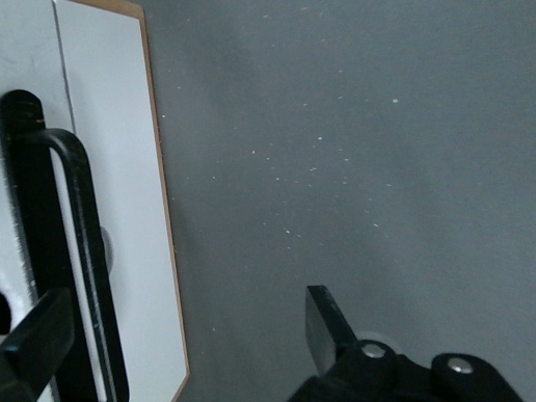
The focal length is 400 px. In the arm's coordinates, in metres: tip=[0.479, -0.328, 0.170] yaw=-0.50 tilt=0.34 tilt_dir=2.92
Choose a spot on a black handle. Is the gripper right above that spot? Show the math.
Black handle: pixel (26, 138)
Where the gripper would land: (274, 197)
Gap right in the image ≈ -0.092 m
Gap up in the image ≈ 0.068 m
Image right, in the arm's axes = (cos(yaw), sin(yaw)) = (cos(-0.50), sin(-0.50)) = (0.878, -0.479)
Image up, in the arm's axes = (-sin(yaw), cos(yaw)) = (0.479, 0.878)
Move = gap right × image right + gap up × image up = -0.092 × (0.878, -0.479) + 0.068 × (0.479, 0.878) = (-0.048, 0.104) m
New position = tip + move = (0.479, -0.328) + (-0.048, 0.104) = (0.431, -0.224) m
Length of the move = √((-0.048)² + 0.104²) = 0.115 m
Lined up (within 0.02 m)? 0.115 ≥ 0.02, so no
